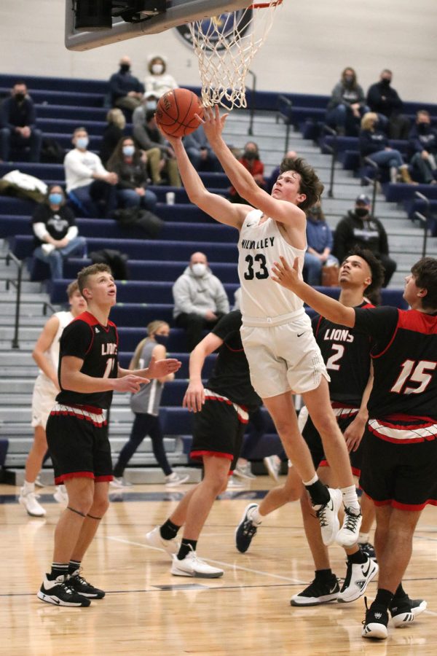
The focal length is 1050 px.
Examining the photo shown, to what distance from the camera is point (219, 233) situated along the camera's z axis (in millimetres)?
14938

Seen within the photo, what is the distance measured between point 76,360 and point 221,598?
163 centimetres

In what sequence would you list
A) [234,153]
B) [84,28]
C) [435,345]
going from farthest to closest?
1. [234,153]
2. [84,28]
3. [435,345]

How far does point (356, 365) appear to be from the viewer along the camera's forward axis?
6.62 metres

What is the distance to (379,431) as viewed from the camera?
5324 mm

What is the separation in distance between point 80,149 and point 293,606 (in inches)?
364

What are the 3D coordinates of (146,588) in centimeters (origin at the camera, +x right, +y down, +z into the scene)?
(-43, 155, 629)

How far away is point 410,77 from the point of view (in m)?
19.9

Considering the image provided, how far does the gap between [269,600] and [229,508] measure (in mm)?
3690

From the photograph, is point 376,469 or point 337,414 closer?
point 376,469

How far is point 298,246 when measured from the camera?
5.79m

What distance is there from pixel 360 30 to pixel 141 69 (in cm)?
432

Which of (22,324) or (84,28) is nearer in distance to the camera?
(84,28)

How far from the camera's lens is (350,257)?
662 centimetres

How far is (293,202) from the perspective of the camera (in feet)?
19.3

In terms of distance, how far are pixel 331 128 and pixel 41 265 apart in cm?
680

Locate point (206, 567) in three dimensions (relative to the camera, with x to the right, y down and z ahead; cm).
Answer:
(-8, 152, 668)

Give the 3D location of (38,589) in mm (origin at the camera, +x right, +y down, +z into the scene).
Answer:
(-1051, 1522, 6148)

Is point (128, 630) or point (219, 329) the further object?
point (219, 329)

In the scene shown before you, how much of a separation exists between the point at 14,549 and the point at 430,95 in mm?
15069

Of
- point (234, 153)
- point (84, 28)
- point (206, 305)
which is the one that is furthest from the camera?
point (234, 153)

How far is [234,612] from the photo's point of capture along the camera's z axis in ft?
18.8

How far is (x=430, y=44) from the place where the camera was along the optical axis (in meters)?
20.0
